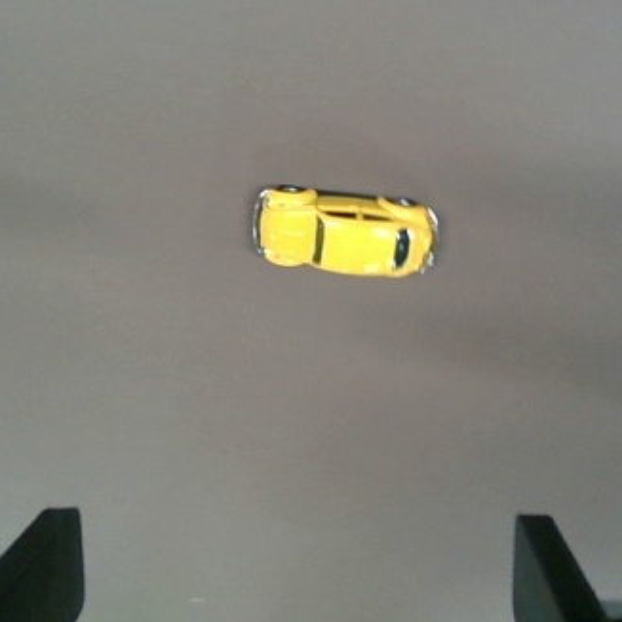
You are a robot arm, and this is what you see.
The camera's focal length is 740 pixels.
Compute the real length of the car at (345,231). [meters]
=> 0.111 meters end to end.
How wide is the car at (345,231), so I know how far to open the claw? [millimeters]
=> About 47 millimeters.
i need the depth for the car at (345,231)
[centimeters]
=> Roughly 43.0 centimeters.
